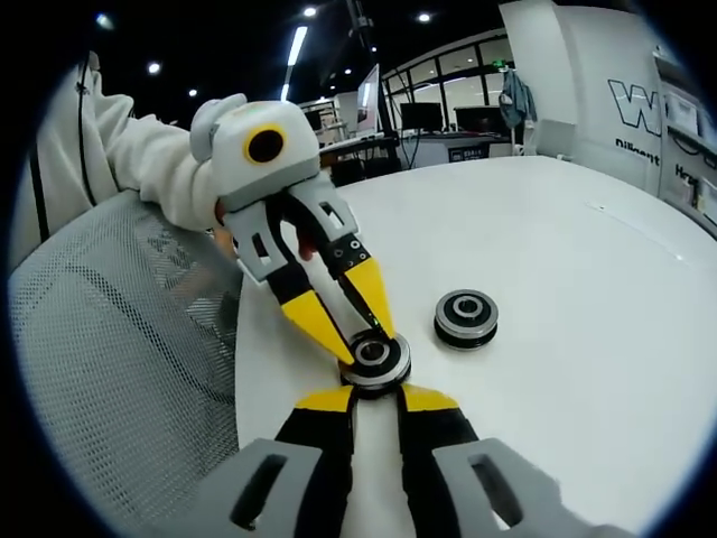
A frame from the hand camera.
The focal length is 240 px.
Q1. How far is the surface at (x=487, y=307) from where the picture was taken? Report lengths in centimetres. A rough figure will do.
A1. Estimated at 14 cm.

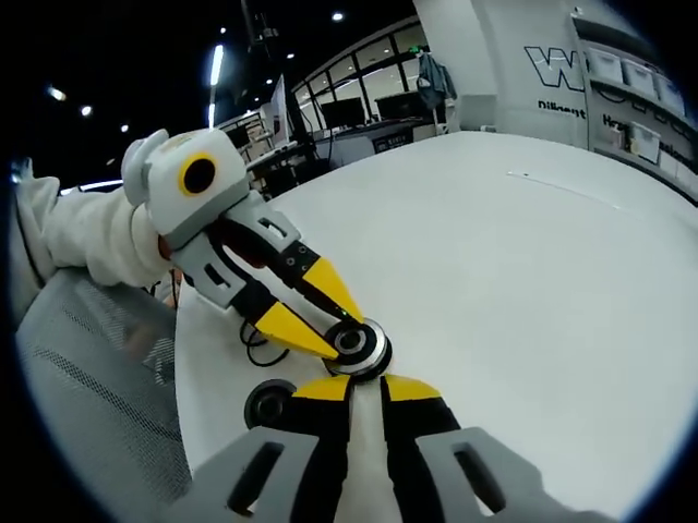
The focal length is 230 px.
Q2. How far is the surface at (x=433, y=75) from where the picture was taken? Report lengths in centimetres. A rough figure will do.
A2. Estimated at 154 cm.

